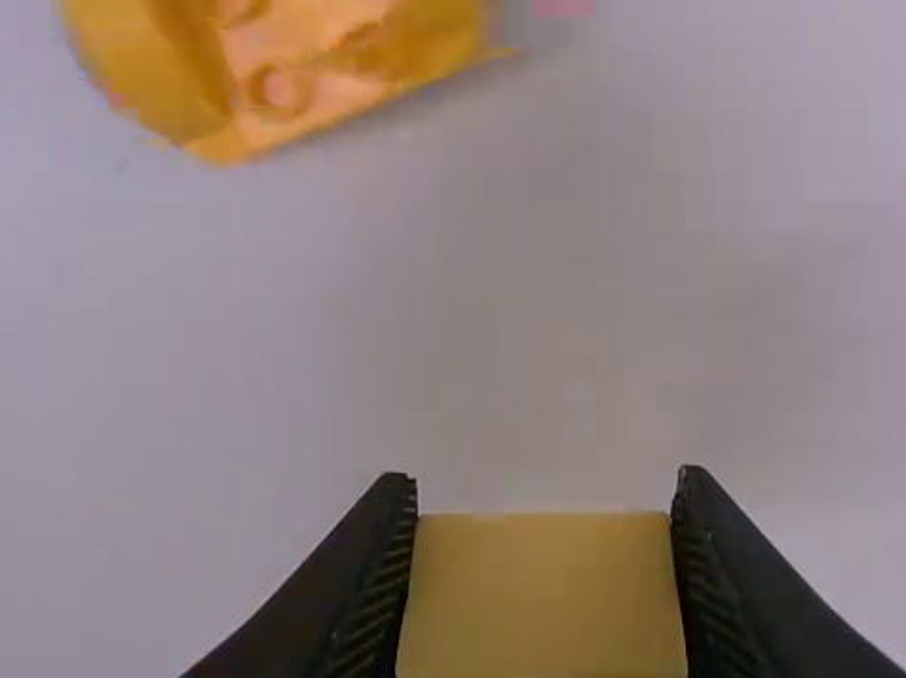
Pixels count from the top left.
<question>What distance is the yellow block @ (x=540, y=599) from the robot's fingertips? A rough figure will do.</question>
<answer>Roughly 13 millimeters</answer>
